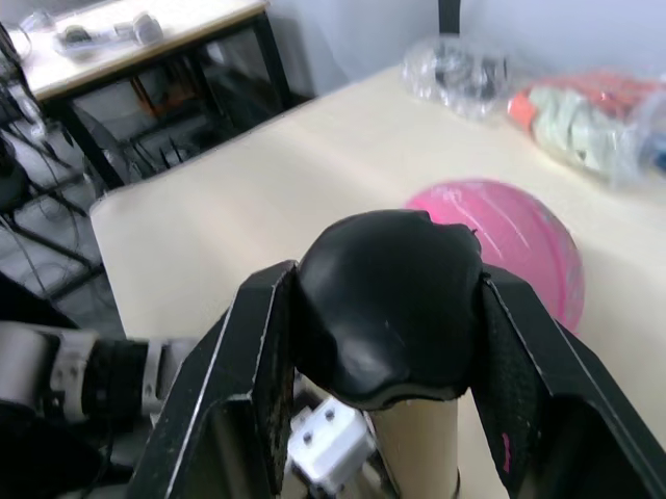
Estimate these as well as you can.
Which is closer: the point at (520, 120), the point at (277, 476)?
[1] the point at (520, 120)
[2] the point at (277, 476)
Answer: [2] the point at (277, 476)
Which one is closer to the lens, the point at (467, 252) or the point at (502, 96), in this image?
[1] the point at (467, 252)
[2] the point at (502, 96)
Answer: [1] the point at (467, 252)
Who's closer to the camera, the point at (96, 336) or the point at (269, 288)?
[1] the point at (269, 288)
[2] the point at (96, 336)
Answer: [1] the point at (269, 288)
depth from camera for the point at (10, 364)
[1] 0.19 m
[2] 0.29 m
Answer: [2] 0.29 m
